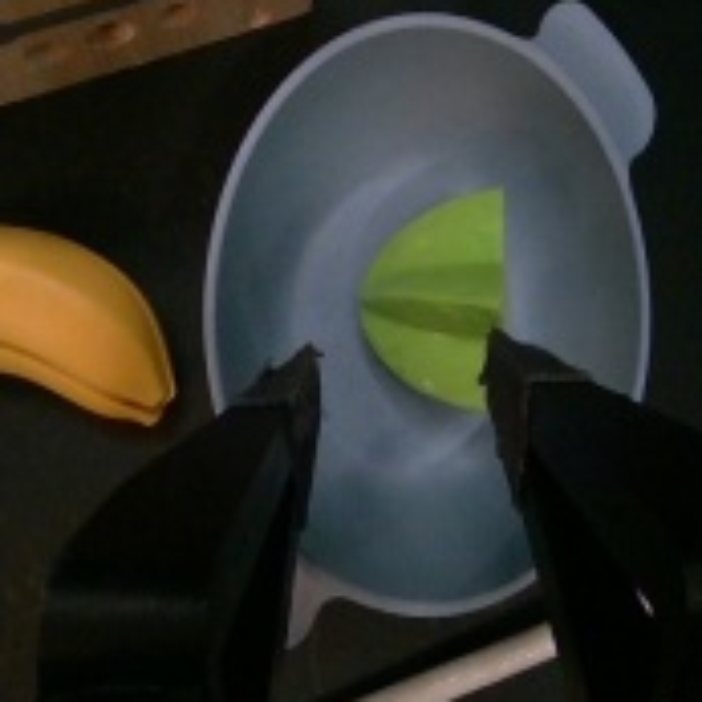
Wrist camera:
The surface at <290, 123> lies at roughly 0.165 metres from the camera.
From the viewpoint of this photo, the surface at <38, 424> is 0.202 metres away.
The surface at <290, 123> and the surface at <22, 42> are 0.078 metres apart.
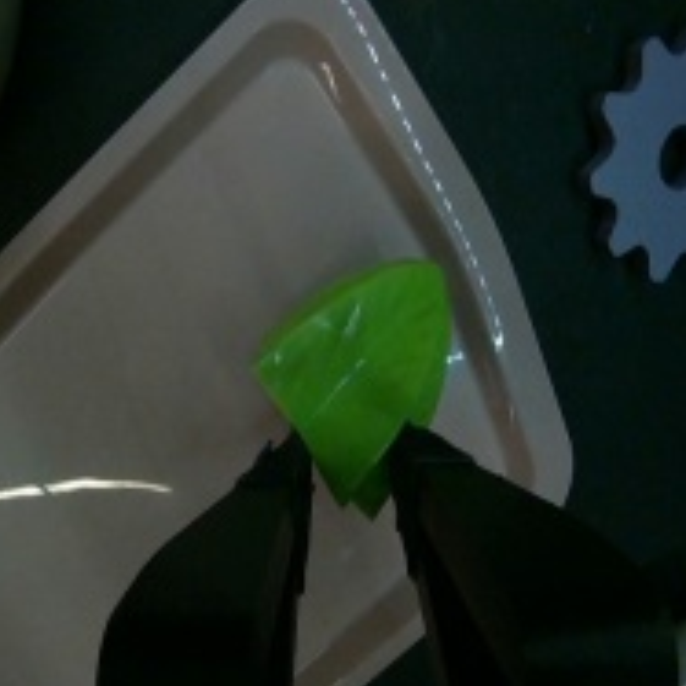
The surface at <453, 111> lies at roughly 0.165 metres from the camera.
From the viewpoint of this photo, the surface at <196, 508> is 0.171 metres away.
The surface at <133, 291> and the surface at <504, 335> are 0.108 metres apart.
